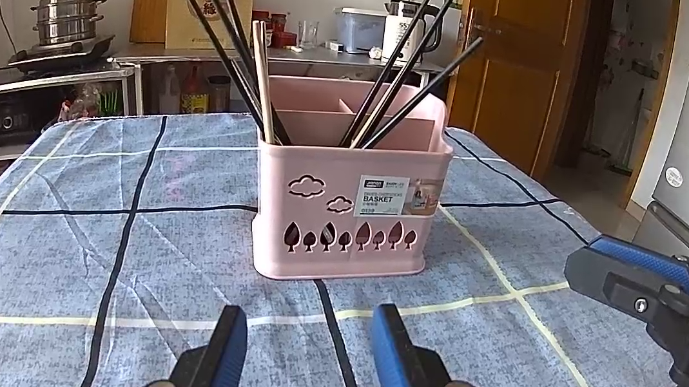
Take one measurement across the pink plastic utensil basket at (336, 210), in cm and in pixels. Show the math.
Real span ≈ 14.0 cm
Edges: (259, 175), (441, 189)
Span in the image = √((441 - 259)² + (189 - 175)²) = 183 px
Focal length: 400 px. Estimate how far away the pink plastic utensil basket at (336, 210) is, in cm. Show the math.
Distance = focal length × real span / span in the image = 400 × 14.0 / 183 = 30.6 cm
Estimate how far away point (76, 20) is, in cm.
111.2
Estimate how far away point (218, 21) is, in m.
1.288
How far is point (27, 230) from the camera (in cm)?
32.4
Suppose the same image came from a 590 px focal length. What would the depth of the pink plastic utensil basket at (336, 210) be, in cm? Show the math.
Distance = focal length × real span / span in the image = 590 × 14.0 / 183 = 45.1 cm
